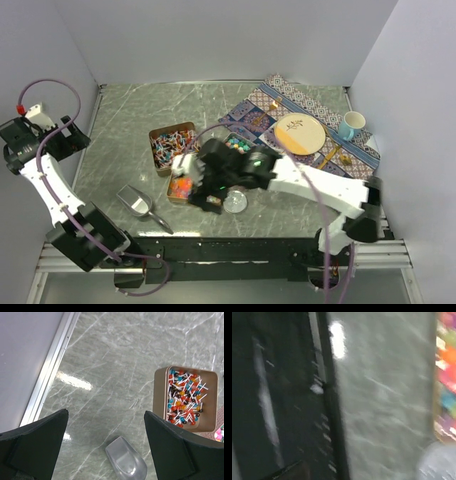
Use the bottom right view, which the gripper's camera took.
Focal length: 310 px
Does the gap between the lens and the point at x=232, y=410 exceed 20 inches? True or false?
false
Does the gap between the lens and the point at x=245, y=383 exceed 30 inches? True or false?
false
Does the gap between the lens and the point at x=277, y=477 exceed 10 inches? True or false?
false
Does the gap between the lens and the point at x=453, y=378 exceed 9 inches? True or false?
true
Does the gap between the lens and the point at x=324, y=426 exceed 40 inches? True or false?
false
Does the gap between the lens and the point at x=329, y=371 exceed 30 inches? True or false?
false
